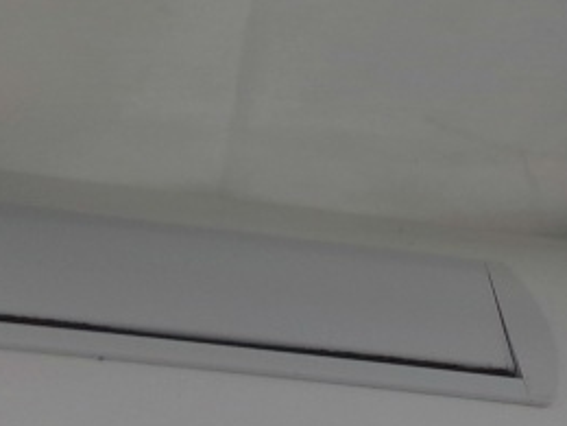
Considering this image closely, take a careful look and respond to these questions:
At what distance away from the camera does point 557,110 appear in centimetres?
52.0

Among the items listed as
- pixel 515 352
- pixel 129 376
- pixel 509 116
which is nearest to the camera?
pixel 129 376

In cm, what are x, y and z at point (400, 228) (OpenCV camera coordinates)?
(6.7, 0.9, 56.3)

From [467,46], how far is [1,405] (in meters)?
0.288

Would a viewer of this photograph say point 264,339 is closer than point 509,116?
Yes

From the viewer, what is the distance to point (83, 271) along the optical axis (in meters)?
0.481

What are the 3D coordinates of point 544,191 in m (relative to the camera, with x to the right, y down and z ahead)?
(0.145, -0.012, 0.546)

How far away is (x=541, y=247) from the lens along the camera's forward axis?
0.559 meters

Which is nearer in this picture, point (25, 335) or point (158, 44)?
point (25, 335)

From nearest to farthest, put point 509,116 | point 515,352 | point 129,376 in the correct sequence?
point 129,376 → point 515,352 → point 509,116

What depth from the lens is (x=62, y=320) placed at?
441mm

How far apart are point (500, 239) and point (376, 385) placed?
6.81 inches

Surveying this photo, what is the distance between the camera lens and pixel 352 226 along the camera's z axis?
0.558m

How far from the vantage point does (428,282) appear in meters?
0.512

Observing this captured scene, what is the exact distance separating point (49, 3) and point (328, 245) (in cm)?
19.2

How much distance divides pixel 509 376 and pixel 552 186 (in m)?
0.139

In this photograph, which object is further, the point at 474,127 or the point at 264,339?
the point at 474,127

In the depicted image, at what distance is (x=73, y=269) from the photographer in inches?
18.94

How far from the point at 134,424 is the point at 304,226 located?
195 millimetres

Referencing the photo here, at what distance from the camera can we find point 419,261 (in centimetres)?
53.2

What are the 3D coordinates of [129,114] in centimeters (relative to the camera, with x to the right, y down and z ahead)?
(-8.3, -5.3, 54.0)

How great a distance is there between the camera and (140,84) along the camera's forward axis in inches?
20.87

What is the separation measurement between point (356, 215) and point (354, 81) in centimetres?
8.4
